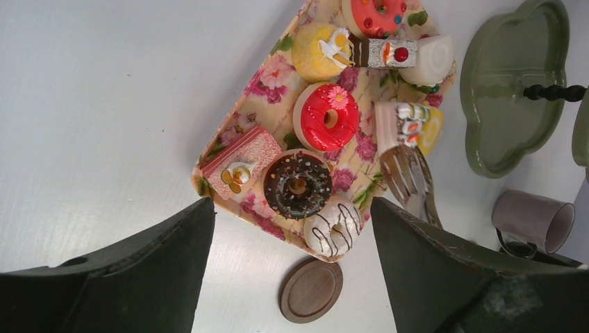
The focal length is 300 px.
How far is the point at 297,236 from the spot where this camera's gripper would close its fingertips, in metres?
0.194

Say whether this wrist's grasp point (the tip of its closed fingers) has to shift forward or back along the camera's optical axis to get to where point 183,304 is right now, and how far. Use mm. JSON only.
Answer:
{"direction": "back", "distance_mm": 43}

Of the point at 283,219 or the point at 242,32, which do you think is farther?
the point at 283,219

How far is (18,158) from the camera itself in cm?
20.8

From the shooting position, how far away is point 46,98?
0.679 ft

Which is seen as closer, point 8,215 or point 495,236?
point 8,215

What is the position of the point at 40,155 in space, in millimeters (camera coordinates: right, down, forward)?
(-184, -9, 213)

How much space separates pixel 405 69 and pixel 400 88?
30 millimetres

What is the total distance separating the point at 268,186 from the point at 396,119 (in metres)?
0.152

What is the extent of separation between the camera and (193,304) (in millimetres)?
117

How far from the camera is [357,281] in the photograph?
0.408 metres

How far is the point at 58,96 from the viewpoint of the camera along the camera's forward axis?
21.0cm

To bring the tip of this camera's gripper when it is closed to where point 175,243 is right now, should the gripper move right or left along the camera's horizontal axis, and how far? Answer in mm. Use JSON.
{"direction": "left", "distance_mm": 39}

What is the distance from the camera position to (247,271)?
12.62 inches

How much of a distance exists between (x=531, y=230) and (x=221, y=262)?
1.594 feet

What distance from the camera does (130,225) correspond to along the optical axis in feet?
0.833

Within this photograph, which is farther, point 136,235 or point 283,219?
point 283,219

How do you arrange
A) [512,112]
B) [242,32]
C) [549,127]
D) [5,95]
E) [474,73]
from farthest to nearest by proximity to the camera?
[549,127], [512,112], [474,73], [242,32], [5,95]

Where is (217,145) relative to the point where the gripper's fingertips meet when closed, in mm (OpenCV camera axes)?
(-69, -38, 118)

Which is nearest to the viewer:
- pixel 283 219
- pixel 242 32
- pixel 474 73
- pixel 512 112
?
pixel 242 32

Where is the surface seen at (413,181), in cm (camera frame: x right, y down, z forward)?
(12.2, 1.4, 30.9)

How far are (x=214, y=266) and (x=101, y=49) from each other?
0.214 metres

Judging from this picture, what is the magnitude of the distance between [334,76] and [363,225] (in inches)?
7.12

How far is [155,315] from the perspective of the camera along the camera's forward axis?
0.085 meters

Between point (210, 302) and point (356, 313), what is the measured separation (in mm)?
221

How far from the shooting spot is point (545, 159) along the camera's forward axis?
58.2 centimetres

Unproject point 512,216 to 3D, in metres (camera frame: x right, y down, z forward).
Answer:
(0.369, 0.084, 0.503)
